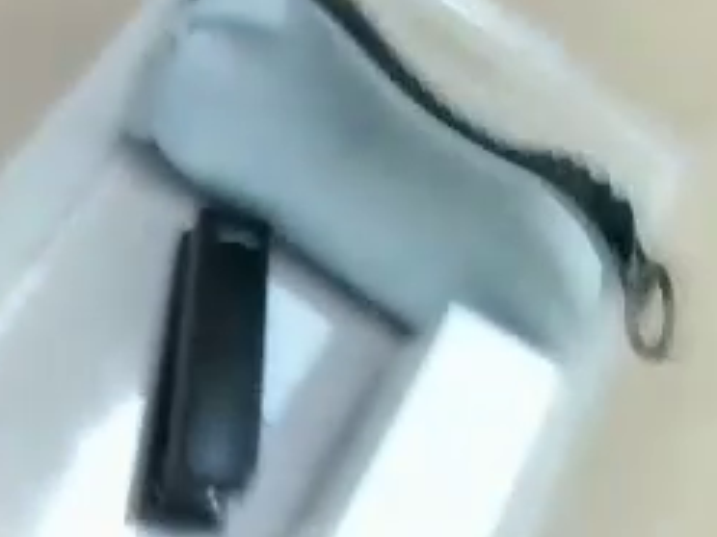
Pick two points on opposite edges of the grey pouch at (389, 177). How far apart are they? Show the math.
Real span ≈ 18.6 cm
Opposite edges: (180, 20), (587, 325)
Span in pixels = √((587 - 180)² + (325 - 20)²) = 509 px
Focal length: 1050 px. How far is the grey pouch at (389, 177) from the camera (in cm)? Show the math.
Depth = focal length · real span / span in pixels = 1050 · 18.6 / 509 = 38.4 cm
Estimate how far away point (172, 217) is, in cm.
41.9
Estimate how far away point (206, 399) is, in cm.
37.8
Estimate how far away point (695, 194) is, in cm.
51.3
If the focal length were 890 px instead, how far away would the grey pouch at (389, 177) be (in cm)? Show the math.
Depth = focal length · real span / span in pixels = 890 · 18.6 / 509 = 32.5 cm
